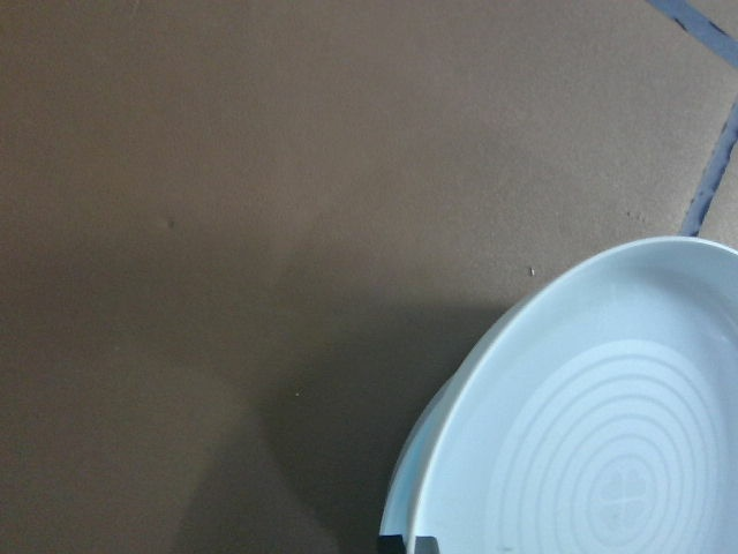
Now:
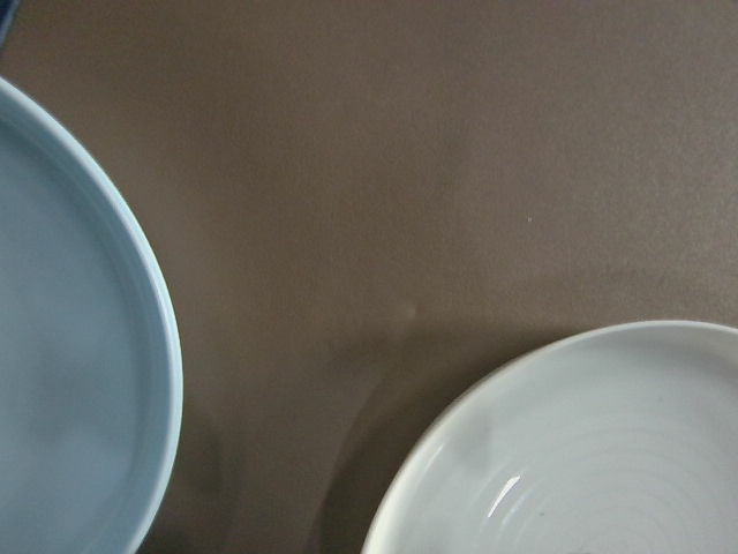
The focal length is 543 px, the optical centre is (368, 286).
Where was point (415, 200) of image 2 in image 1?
out of view
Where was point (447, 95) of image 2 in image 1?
out of view
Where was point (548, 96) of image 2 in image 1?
out of view
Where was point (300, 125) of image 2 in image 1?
out of view
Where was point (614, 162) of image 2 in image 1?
out of view
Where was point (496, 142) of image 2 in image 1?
out of view
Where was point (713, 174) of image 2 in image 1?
out of view
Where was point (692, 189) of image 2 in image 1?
out of view
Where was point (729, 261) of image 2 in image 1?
out of view
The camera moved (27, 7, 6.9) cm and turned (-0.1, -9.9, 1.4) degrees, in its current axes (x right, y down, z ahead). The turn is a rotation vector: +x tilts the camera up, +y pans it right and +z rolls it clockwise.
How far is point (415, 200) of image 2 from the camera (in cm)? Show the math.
Match in image 1: out of view, so can't triangulate
Depth by eye ~ 16.4 cm
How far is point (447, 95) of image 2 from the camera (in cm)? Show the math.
Match in image 1: out of view, so can't triangulate
Depth by eye ~ 16.1 cm
